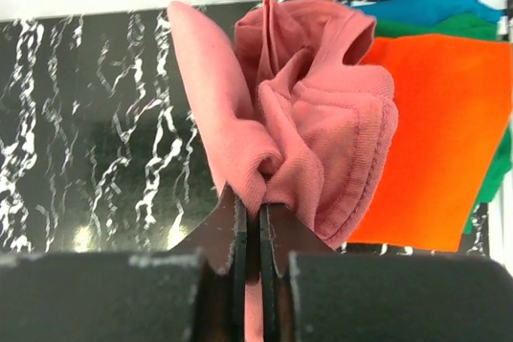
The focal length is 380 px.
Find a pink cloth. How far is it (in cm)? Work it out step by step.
Pixel: (264, 136)
Endpoints: (201, 134), (391, 100)
Apparent span = sqrt((391 - 201)**2 + (134 - 100)**2) = 193 px
True span ~ 6.6 cm
Distance = focal length * true span / apparent span = 380 * 6.6 / 193 = 13.0 cm
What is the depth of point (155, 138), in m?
0.476
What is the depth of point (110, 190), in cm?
48.1
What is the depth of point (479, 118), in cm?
32.3
